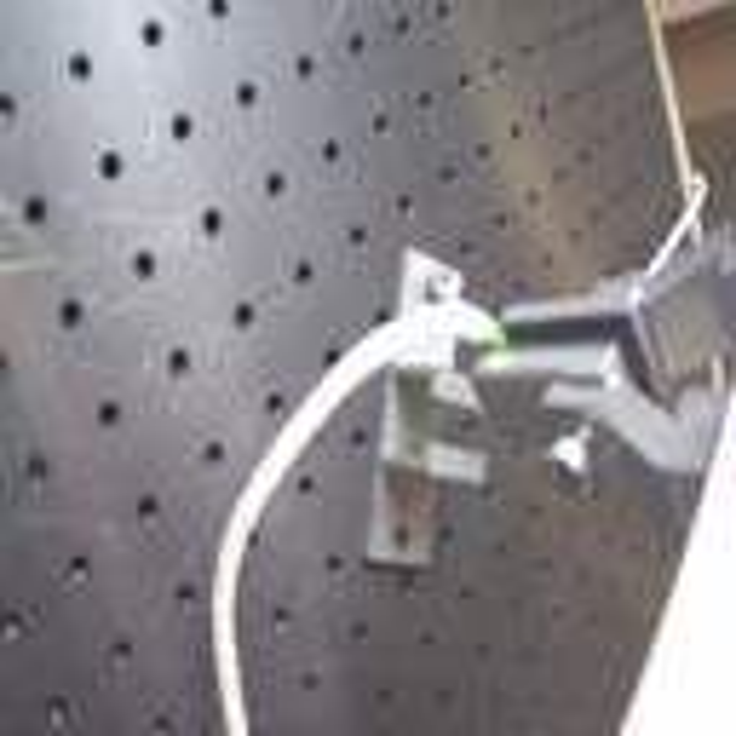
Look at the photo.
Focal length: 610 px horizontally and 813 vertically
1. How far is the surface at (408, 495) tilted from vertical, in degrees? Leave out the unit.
89
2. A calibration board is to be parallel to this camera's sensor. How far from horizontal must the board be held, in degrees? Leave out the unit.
36
